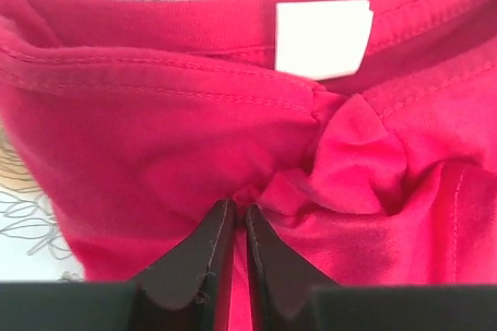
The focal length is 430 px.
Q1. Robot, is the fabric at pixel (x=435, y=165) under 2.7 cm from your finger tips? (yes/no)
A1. no

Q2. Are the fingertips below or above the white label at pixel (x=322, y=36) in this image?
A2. below

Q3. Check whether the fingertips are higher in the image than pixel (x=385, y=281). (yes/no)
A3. yes

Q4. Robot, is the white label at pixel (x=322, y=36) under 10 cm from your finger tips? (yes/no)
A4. yes

